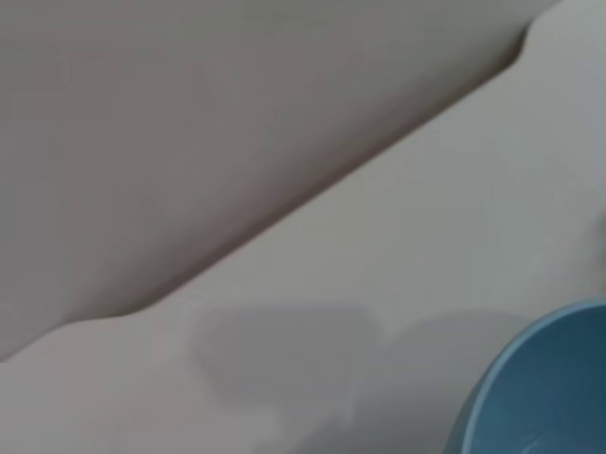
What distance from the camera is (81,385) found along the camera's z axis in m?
0.321

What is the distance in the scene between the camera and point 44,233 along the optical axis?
28.7cm

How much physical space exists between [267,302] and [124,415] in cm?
9.8

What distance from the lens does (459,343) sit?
31.5 cm

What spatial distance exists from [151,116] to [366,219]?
0.150 meters

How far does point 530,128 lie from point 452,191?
7.5 centimetres

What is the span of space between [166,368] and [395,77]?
0.760 ft

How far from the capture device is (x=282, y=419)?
0.989ft

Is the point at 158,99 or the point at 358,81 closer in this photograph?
the point at 158,99

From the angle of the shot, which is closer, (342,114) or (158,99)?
(158,99)

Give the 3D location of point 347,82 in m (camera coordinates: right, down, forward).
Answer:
(0.031, -0.090, 0.352)

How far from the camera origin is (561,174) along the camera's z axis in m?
0.367

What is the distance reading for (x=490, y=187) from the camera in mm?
367

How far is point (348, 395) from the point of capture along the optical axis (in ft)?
1.000

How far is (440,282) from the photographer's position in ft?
1.098

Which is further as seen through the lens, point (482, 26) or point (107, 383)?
point (482, 26)

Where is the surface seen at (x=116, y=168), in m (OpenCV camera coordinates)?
(-0.089, -0.030, 0.286)

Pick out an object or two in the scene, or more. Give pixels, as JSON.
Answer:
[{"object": "bowl", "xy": [540, 388]}]
